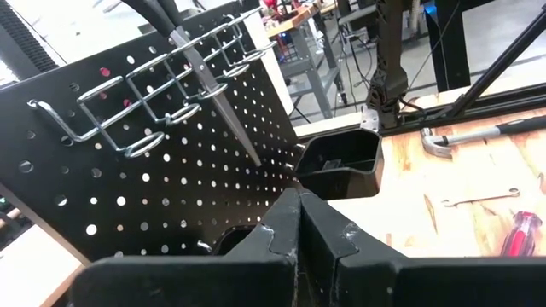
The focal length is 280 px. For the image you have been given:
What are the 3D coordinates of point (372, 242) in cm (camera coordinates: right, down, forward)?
(2.2, 2.0, 6.4)

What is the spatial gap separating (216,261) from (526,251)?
0.51m

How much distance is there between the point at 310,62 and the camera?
2381 mm

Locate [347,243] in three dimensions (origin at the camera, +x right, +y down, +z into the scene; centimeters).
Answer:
(1.7, 2.0, 6.4)

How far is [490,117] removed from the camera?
1.994 feet

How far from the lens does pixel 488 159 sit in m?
0.53

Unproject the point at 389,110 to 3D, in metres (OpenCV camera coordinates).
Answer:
(0.294, -0.119, 0.710)

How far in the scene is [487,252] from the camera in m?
0.40

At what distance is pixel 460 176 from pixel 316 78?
207.4cm

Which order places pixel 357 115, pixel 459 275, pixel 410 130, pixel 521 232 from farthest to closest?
pixel 357 115, pixel 410 130, pixel 521 232, pixel 459 275

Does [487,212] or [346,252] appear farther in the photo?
[487,212]

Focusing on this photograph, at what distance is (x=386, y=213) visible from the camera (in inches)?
21.31

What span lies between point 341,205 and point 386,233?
0.12 meters

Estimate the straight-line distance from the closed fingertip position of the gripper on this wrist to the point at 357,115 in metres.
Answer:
0.87

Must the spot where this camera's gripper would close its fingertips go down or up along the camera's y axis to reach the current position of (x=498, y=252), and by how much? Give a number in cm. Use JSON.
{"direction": "down", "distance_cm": 12.0}

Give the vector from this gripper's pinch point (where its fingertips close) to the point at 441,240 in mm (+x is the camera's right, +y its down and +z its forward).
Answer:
(263, 120, 340)

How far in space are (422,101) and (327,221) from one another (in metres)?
0.83

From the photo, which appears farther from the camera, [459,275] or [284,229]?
[284,229]

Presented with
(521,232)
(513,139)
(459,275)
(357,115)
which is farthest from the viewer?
(357,115)

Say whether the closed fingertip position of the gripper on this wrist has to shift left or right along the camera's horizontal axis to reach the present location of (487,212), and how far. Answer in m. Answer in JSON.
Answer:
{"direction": "right", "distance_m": 0.336}

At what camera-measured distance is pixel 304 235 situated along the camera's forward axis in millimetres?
88

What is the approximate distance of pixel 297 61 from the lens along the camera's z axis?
240.0 centimetres

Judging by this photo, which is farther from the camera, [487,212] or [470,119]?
[470,119]

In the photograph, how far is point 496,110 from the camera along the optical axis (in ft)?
1.97

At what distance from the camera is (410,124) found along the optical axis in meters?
0.71

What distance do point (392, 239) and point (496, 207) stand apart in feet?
0.56
